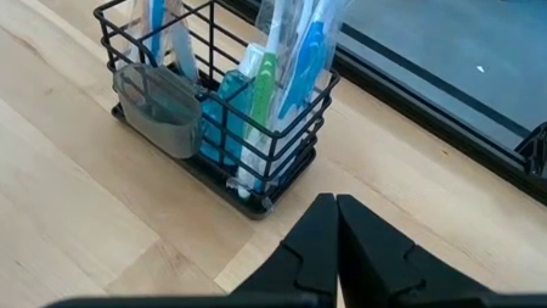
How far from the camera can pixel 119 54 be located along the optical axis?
0.273 metres

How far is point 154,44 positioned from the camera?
10.25 inches

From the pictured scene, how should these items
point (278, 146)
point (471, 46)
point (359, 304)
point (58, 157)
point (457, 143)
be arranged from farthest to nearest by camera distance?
point (471, 46) > point (457, 143) > point (58, 157) > point (278, 146) > point (359, 304)

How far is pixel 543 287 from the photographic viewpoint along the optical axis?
296 mm

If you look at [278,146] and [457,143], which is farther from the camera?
[457,143]

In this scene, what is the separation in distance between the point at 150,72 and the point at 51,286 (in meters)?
0.145

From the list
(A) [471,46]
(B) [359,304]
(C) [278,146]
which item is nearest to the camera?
(B) [359,304]

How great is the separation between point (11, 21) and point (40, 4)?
36 millimetres

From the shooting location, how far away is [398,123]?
379mm

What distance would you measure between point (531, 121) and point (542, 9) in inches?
43.83

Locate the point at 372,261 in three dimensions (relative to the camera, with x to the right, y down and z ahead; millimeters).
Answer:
(18, 19, 70)

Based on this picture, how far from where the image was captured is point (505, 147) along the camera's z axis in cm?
35.9

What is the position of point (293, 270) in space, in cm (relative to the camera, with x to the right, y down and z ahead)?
(0.3, 1.9, 6.5)

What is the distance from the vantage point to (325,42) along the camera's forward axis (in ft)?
0.715

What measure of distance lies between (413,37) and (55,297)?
2.013 m

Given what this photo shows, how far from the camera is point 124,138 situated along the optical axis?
0.327m

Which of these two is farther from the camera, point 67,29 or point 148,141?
point 67,29

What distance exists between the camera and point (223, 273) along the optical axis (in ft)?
0.893

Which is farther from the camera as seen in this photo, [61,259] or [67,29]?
[67,29]

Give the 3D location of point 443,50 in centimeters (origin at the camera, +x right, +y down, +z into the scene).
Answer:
(85.5, -52.0, 191.1)

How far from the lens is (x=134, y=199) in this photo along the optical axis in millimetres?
296

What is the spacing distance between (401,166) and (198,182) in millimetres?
178

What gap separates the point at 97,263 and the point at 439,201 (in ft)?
0.875
